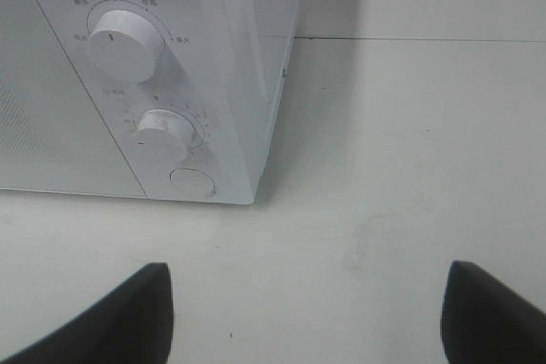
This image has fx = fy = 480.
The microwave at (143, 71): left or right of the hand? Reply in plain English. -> Going by the photo, left.
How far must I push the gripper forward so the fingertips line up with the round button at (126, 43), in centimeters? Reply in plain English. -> Roughly 16.2 centimetres ahead of the tips.
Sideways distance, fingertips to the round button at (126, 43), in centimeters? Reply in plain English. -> Roughly 9.1 centimetres to the left.
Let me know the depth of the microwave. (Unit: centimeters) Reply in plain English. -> Maybe 26.8 centimetres.
